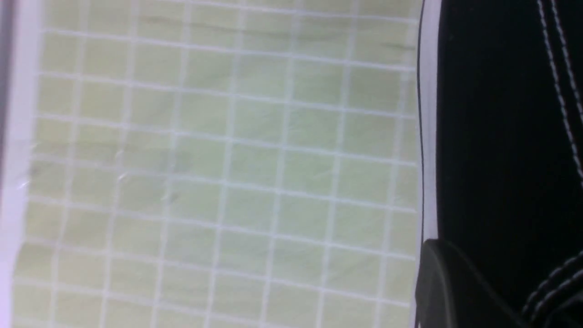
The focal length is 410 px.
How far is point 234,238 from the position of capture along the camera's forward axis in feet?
1.181

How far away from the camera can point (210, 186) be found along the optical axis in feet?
1.195

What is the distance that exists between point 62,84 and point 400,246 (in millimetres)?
338

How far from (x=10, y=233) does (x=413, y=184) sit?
1.208 feet

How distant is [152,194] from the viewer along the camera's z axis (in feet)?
1.214

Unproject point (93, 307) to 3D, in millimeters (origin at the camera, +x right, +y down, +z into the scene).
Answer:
(-181, 125, 372)

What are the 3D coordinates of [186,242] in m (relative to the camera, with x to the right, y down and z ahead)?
(-0.095, 0.065, 0.365)

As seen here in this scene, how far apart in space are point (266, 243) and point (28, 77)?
0.897 ft

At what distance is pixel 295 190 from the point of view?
1.168ft

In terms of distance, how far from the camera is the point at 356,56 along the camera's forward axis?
35.4cm

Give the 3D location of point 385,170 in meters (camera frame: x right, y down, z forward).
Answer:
(0.077, 0.001, 0.348)

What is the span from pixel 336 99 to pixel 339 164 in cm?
5.6

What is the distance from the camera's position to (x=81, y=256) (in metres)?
0.375

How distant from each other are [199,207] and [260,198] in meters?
0.055

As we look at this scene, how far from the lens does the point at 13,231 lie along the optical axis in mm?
383

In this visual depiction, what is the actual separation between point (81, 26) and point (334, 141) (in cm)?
25.9

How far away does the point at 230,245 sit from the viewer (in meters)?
0.360

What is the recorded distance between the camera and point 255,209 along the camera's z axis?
359mm
